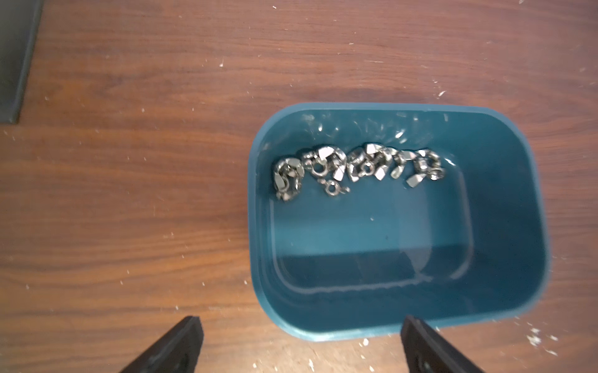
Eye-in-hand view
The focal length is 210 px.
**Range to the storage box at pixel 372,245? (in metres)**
0.220

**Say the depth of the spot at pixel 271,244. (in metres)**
0.205

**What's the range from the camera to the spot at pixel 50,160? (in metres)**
0.196

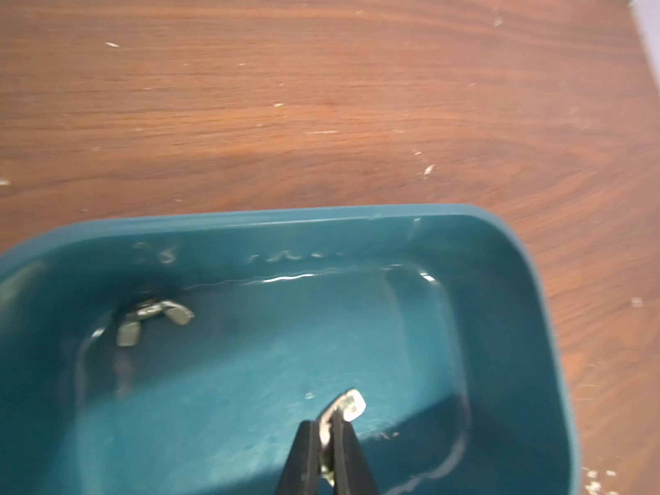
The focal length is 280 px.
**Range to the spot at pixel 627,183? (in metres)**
0.349

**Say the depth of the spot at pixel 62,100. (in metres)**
0.150

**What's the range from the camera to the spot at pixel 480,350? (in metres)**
0.192

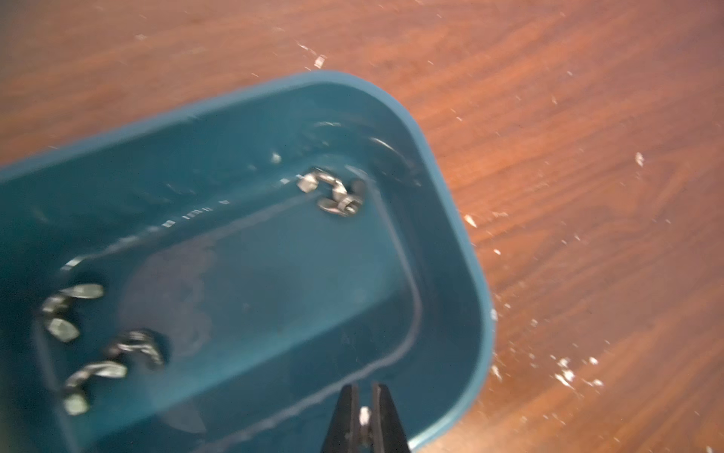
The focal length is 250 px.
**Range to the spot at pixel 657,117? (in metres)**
0.228

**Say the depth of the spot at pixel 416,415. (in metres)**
0.117

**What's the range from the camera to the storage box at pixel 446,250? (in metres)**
0.138

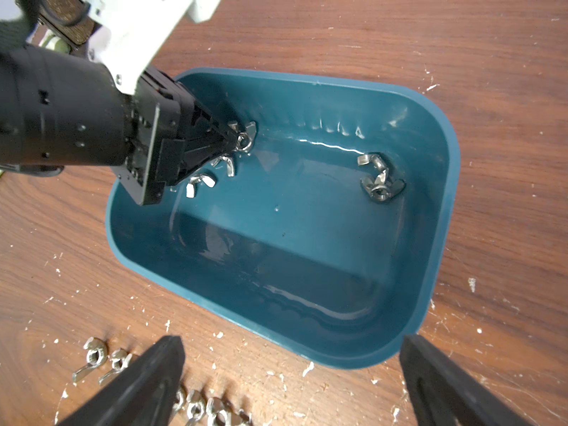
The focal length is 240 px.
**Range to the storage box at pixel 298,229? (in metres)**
0.219

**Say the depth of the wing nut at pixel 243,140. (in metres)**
0.250

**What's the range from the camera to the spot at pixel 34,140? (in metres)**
0.116

